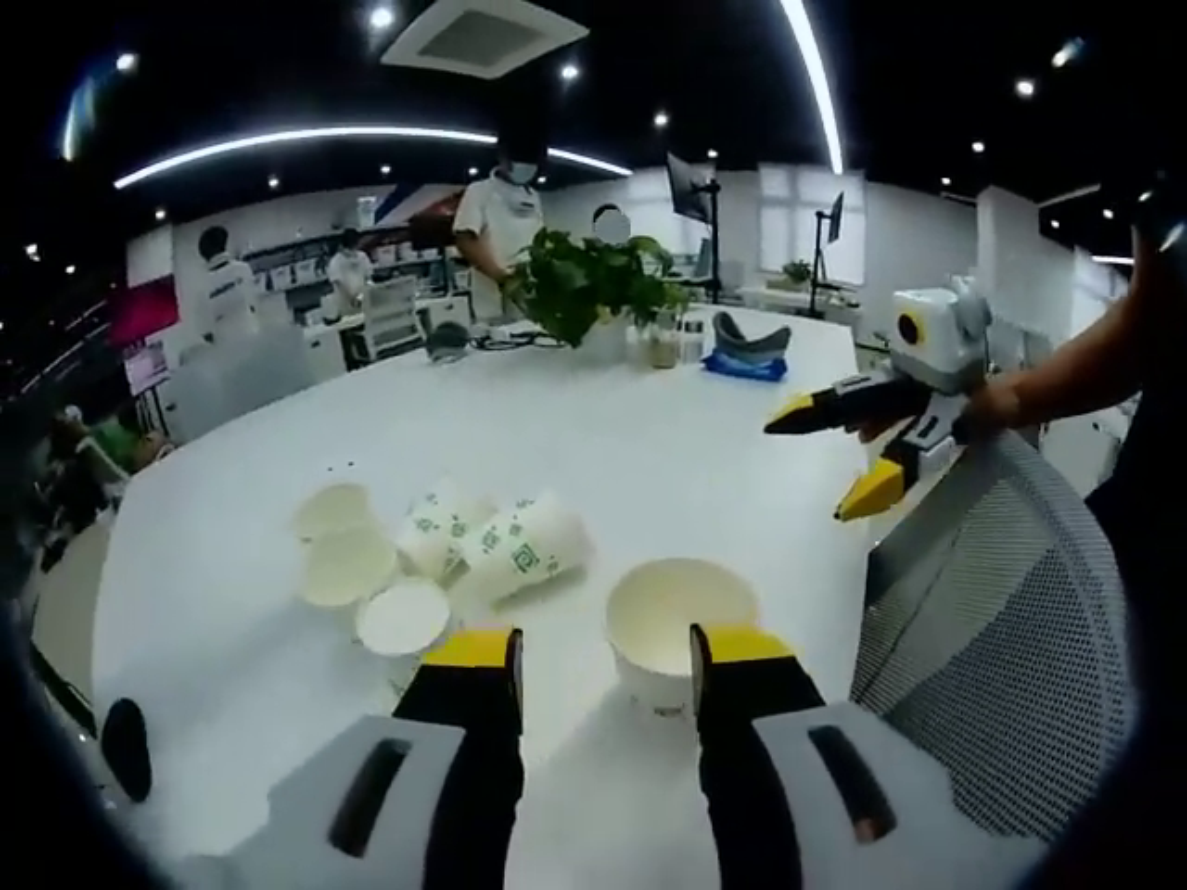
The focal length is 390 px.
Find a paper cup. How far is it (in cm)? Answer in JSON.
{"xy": [533, 542], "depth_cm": 26.3}
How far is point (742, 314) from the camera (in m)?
1.594
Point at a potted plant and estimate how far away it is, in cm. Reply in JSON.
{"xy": [570, 286], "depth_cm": 69.5}
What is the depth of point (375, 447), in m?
0.513
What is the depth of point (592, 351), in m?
0.838
